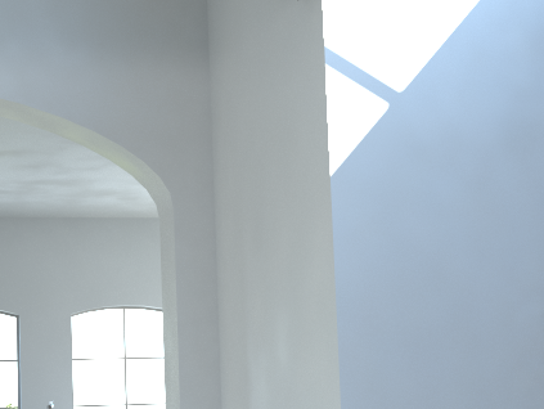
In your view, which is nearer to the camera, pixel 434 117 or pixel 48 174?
pixel 434 117

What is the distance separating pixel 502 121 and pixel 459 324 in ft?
2.08

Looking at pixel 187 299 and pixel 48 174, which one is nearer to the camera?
pixel 187 299

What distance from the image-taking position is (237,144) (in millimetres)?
4293

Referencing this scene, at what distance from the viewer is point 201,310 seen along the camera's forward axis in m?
4.50

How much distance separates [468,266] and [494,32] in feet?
2.38

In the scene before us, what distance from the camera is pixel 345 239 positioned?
3.36 m

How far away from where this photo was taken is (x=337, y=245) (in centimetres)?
335

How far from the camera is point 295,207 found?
3665 mm

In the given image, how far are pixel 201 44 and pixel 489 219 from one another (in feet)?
5.45

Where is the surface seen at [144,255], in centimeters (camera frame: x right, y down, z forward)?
(-109, 43, 975)

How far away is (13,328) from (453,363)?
660 cm

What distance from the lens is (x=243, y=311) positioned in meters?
4.19

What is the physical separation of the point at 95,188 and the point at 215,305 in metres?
4.06

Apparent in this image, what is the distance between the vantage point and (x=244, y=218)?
165 inches

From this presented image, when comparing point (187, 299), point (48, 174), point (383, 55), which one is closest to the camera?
point (383, 55)

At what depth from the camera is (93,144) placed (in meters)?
4.66

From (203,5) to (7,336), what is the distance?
5.38 m

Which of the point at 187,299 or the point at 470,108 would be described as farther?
the point at 187,299

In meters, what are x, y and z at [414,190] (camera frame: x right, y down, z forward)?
(0.41, -0.04, 3.45)

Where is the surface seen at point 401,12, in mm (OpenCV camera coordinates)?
(381, -570, 3541)

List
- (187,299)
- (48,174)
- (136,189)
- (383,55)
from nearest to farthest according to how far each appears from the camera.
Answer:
(383,55) < (187,299) < (48,174) < (136,189)

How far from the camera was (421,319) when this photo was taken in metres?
3.39
